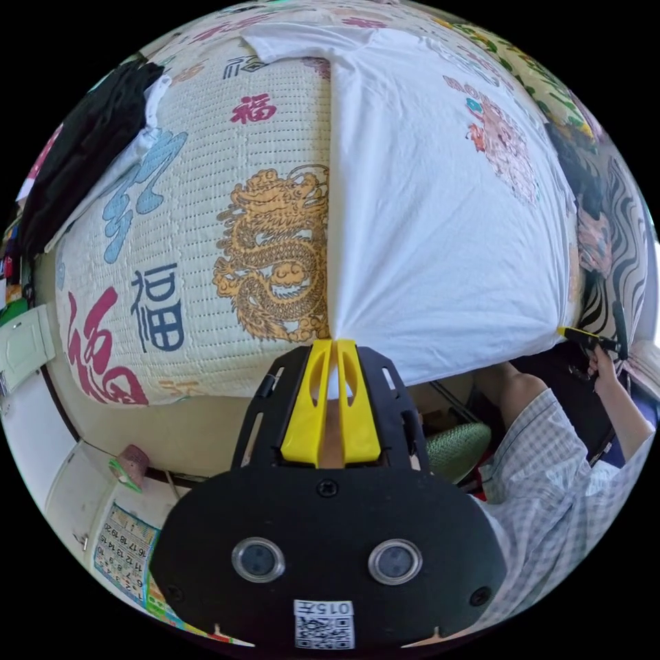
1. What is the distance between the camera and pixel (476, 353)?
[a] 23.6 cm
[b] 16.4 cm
a
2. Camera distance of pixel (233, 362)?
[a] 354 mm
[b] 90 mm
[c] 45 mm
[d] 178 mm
d
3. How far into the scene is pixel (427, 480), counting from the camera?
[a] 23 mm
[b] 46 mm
b
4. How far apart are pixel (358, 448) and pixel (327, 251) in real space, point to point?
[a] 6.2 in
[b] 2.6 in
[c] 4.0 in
a
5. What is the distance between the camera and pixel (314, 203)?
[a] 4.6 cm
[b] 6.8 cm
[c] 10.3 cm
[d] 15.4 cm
d
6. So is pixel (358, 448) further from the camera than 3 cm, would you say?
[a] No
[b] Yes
b
